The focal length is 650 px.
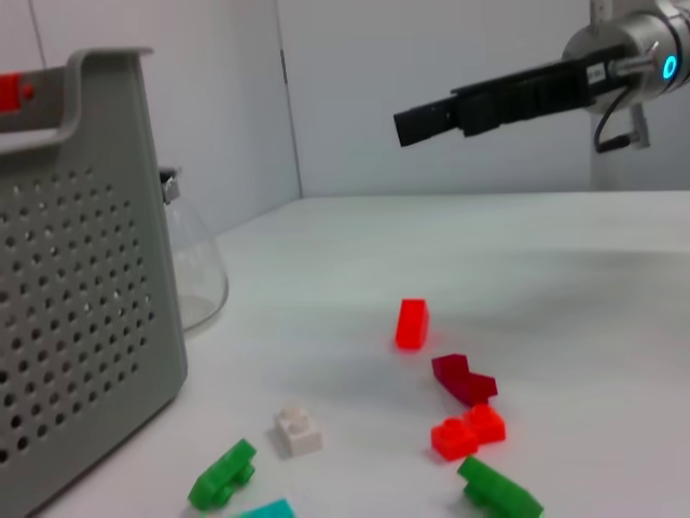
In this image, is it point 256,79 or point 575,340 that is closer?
point 575,340

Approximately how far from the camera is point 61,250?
292 mm

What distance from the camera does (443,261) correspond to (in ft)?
1.93

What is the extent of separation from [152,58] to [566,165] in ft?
1.62

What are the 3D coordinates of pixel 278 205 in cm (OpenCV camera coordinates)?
(-8.3, -8.0, 90.8)

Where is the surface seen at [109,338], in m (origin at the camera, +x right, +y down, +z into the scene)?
(-0.110, 0.036, 0.319)

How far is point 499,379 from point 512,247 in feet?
0.85

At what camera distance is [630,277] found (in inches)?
19.45

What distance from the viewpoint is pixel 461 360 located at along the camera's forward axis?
36.8 cm

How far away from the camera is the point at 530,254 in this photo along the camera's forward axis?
578 millimetres

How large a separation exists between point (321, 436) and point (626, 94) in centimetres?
26.7

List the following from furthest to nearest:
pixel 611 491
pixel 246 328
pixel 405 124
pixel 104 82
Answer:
pixel 246 328, pixel 405 124, pixel 104 82, pixel 611 491

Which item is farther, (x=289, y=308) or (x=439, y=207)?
(x=439, y=207)

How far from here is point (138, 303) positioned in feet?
1.11

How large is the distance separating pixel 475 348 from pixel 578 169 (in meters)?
0.47

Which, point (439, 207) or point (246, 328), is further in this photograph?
point (439, 207)

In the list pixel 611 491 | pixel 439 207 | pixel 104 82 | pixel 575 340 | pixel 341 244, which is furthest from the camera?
pixel 439 207

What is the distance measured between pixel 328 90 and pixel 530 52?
26.7cm

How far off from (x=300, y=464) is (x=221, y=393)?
96 mm

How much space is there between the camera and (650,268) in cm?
50.7

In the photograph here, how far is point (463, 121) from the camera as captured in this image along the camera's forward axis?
35.0 centimetres

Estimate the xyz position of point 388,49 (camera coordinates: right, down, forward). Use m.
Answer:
(0.064, -0.274, 0.845)

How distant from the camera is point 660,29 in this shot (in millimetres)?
395
